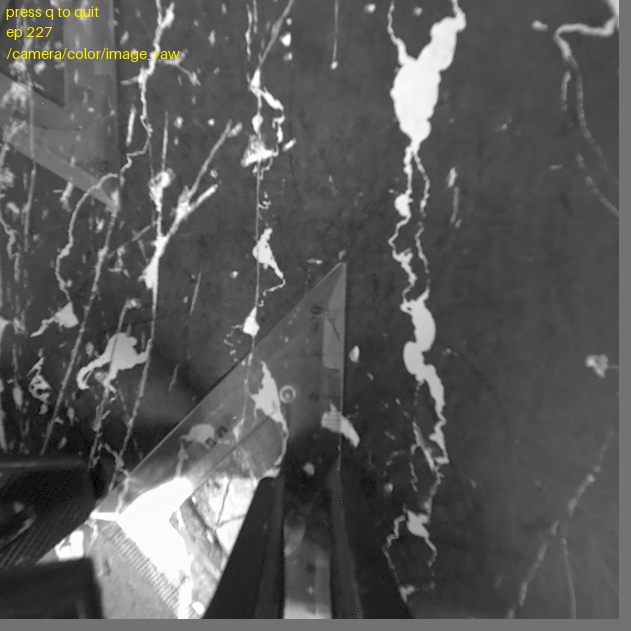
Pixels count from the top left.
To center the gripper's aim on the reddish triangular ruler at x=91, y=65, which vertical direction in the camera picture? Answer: up
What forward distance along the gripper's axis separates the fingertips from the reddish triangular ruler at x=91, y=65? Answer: 2 inches
